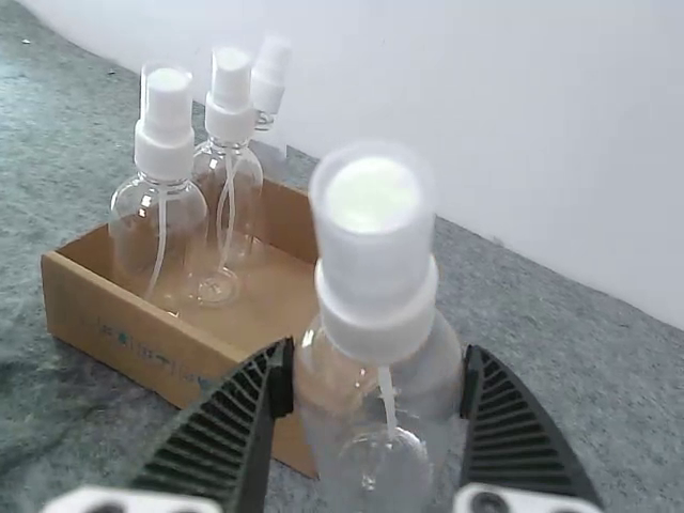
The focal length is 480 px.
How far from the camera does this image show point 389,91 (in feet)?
1.519

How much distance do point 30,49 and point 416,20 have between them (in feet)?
1.416

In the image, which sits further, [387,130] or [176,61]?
[176,61]

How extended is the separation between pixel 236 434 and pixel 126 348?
0.161 meters

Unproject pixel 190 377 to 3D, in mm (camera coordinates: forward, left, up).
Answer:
(220, 74, -55)

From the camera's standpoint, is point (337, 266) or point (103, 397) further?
point (103, 397)

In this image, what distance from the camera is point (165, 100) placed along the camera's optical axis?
17.8 cm

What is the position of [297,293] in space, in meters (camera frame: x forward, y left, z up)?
(0.333, 0.038, -0.025)

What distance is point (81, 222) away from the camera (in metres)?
0.332

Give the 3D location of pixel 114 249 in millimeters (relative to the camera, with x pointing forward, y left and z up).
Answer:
(222, 109, 4)

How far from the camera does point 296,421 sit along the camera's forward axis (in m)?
0.209

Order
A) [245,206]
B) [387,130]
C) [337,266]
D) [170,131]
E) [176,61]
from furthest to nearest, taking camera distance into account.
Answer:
[176,61], [387,130], [245,206], [170,131], [337,266]

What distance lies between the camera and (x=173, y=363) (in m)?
0.221

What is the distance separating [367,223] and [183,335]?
155mm

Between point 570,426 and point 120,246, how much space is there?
0.284 meters

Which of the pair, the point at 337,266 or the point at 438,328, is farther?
the point at 438,328

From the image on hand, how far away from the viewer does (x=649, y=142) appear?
15.55 inches

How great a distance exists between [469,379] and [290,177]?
37.9 cm

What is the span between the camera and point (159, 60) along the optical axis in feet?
1.813

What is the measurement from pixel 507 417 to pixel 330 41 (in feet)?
1.449

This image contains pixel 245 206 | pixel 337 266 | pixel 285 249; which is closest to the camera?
pixel 337 266

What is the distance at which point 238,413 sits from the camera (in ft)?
0.338

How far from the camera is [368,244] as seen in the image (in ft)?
0.260
